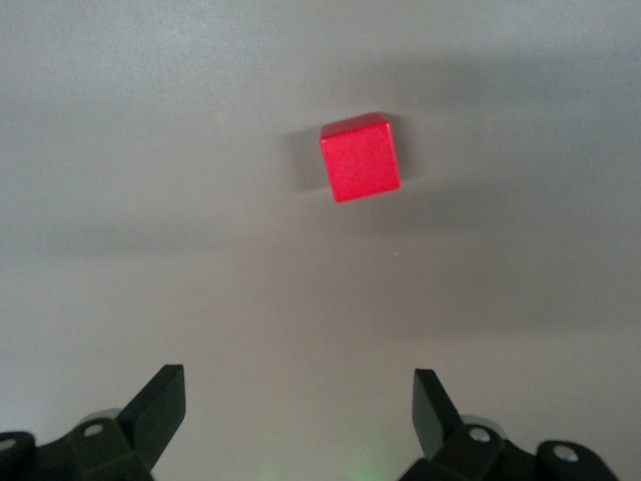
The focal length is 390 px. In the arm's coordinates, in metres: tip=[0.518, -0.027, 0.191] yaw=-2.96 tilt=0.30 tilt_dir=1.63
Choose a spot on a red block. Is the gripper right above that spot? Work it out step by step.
Red block: pixel (357, 145)
Spot straight below the gripper: (318, 228)
Gap right in the picture ≈ 0.031 m
Gap up in the picture ≈ 0.080 m
Picture right, in the arm's axes = (cos(yaw), sin(yaw)) = (cos(-2.96), sin(-2.96)) = (-0.984, -0.181)
Picture up, in the arm's axes = (-sin(yaw), cos(yaw)) = (0.181, -0.984)
Move = gap right · picture right + gap up · picture up = 0.031 · (-0.984, -0.181) + 0.080 · (0.181, -0.984) = (-0.016, -0.084) m
Target = tip + move = (0.518, -0.027) + (-0.016, -0.084) = (0.502, -0.111) m
Distance to move = √((-0.016)² + (-0.084)²) = 0.086 m
Lined up (within 0.02 m)? 0.086 ≥ 0.02, so no
